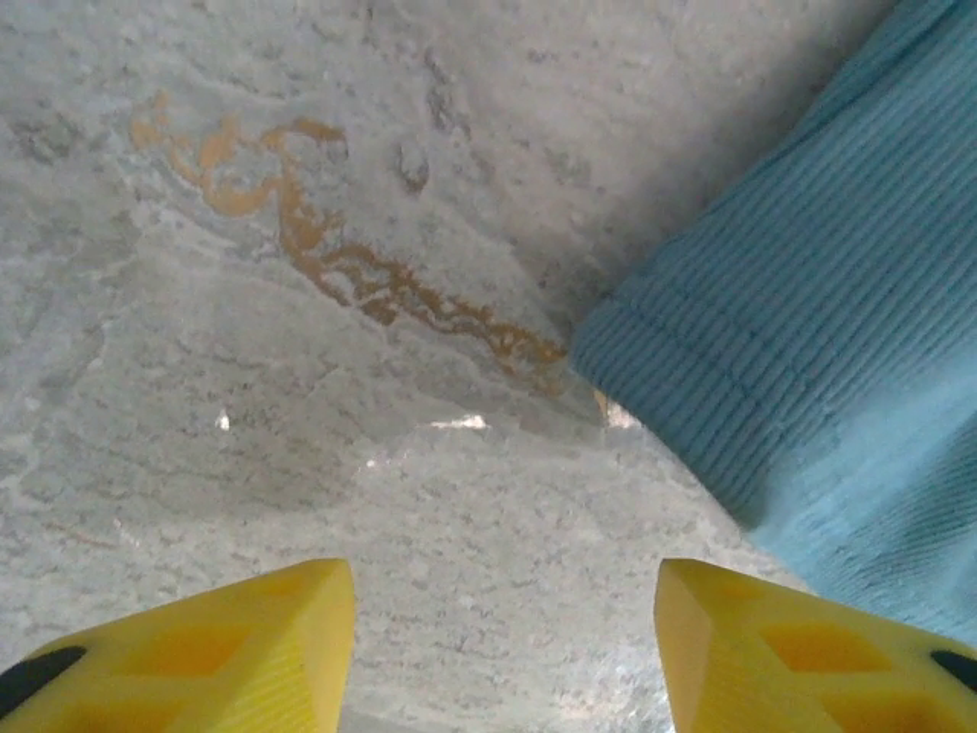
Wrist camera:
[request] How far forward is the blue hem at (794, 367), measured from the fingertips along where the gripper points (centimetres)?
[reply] 0.9
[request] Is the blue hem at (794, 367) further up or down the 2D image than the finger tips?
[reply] Up.
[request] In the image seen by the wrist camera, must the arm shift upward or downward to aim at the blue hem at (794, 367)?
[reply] up
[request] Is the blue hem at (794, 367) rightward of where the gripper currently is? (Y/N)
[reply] Y.
